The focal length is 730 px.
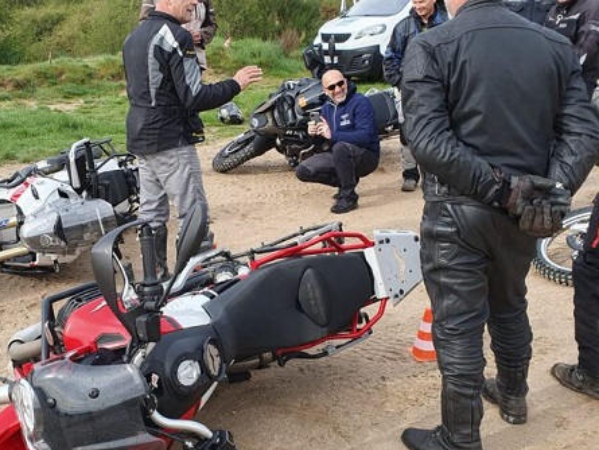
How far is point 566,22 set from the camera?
18.8ft

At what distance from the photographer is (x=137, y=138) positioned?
15.0 feet

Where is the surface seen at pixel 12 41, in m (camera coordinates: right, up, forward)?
(-8.96, 5.74, 22.43)

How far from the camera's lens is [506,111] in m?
2.60

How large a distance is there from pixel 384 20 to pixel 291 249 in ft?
38.2

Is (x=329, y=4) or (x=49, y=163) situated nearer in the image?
(x=49, y=163)

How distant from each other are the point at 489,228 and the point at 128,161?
11.1 feet

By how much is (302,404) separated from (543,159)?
154 centimetres

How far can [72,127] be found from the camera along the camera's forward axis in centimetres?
1018

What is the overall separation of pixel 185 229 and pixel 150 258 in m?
0.15

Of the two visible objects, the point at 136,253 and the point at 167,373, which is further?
the point at 136,253

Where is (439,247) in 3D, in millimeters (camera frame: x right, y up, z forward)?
(515, -83, 2737)

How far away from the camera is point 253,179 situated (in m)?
7.69

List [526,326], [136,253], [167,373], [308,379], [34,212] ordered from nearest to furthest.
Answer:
1. [167,373]
2. [526,326]
3. [308,379]
4. [34,212]
5. [136,253]

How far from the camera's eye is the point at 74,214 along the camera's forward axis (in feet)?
15.0

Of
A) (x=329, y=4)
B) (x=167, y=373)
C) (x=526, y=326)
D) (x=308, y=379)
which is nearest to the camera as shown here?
(x=167, y=373)

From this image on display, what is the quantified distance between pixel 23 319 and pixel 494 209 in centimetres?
301

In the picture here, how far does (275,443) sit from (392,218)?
3501mm

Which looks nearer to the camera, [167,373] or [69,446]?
[69,446]

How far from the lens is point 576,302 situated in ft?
11.5

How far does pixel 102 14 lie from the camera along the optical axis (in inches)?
1015

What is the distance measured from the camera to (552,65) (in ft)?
8.64

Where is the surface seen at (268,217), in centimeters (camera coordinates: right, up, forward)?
(-28, 6, 643)
